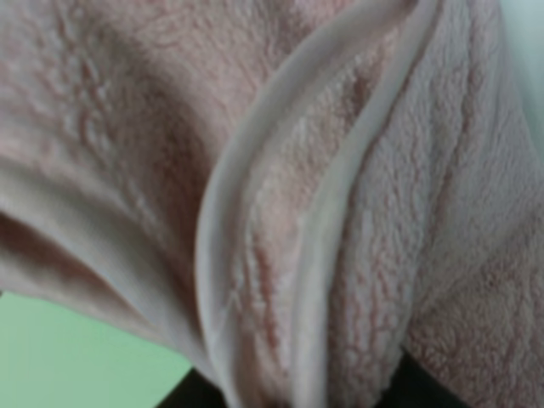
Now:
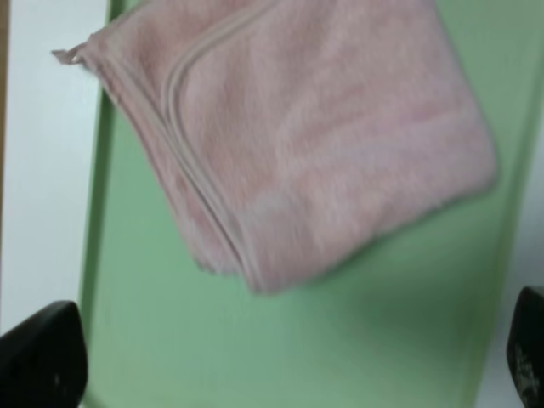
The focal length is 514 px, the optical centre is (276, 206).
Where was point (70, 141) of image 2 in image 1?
out of view
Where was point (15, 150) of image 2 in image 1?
out of view
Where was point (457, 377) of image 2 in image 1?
out of view
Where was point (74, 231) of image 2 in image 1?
out of view
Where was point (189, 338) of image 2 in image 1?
out of view
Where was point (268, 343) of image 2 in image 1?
out of view
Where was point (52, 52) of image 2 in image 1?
out of view
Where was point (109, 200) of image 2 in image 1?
out of view
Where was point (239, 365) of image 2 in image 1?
out of view
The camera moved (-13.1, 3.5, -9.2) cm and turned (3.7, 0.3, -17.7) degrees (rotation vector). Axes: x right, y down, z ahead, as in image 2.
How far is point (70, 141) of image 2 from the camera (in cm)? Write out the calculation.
Match in image 1: out of view, so can't triangulate
Depth ≈ 34.2 cm
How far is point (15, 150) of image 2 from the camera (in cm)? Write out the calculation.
Match in image 1: out of view, so can't triangulate
Depth ≈ 34.4 cm
